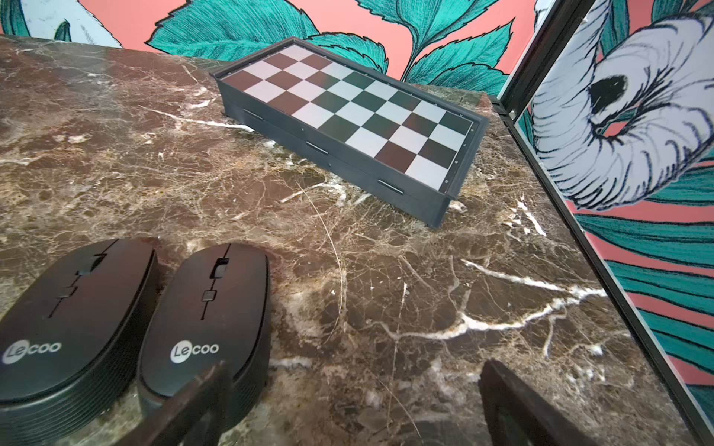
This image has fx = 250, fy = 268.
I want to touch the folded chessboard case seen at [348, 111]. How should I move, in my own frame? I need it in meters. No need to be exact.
0.01 meters left, then 0.08 meters up, then 0.19 meters forward
